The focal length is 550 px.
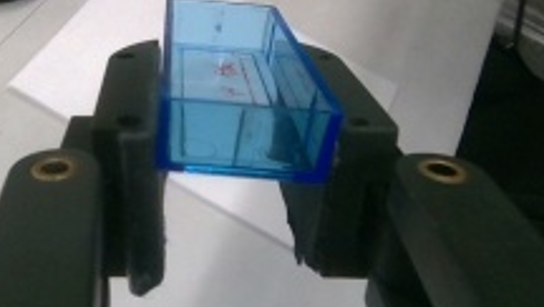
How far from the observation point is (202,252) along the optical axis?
0.208 metres

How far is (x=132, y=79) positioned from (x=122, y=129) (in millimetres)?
19

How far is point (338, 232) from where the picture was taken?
0.097m

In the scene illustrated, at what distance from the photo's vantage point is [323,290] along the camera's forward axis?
217 mm

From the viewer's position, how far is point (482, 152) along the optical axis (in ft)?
0.966

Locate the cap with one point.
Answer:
(240,91)

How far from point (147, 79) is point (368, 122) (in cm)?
3.9

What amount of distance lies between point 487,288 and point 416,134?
211 millimetres

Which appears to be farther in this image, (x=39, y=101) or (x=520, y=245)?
(x=39, y=101)

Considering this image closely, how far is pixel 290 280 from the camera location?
214 mm

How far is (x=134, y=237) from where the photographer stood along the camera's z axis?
0.087m

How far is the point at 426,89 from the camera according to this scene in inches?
11.15

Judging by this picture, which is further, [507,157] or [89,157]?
[507,157]

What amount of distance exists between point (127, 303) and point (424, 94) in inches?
6.86

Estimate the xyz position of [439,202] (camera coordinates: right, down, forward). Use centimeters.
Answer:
(2.2, 0.7, 7.8)

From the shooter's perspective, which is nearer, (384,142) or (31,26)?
(384,142)

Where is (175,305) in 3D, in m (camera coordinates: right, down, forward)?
(-0.035, 0.055, 0.196)

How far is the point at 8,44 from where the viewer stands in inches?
8.80
